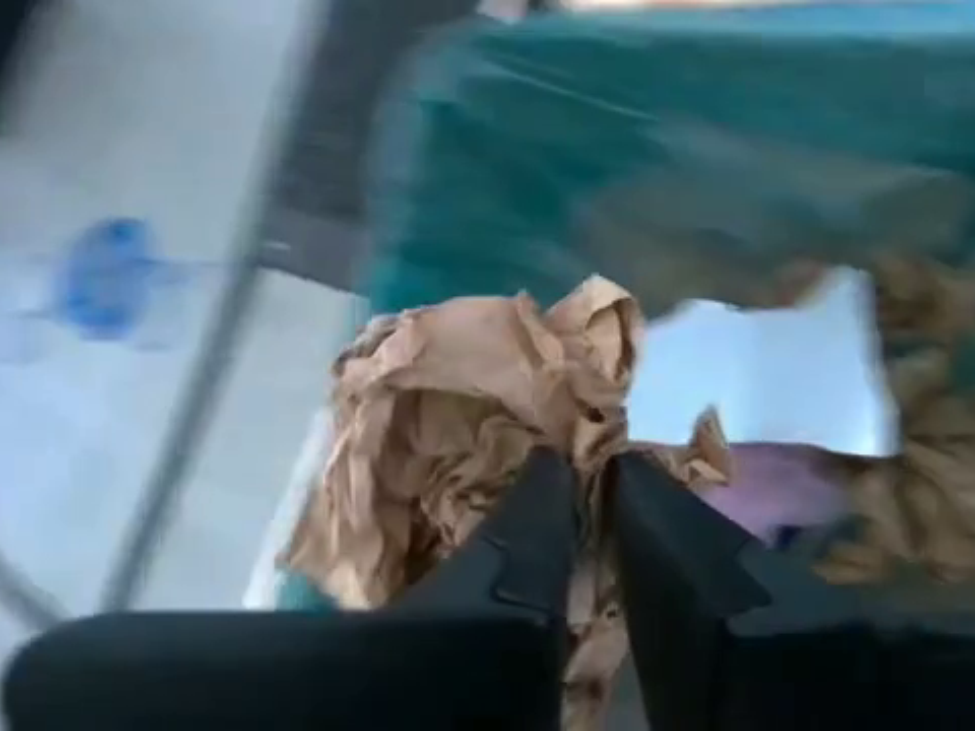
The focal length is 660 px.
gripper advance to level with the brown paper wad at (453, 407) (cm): 0.6
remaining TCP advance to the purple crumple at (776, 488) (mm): 96
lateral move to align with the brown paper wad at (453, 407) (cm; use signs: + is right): -2.5
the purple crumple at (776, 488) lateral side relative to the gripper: right
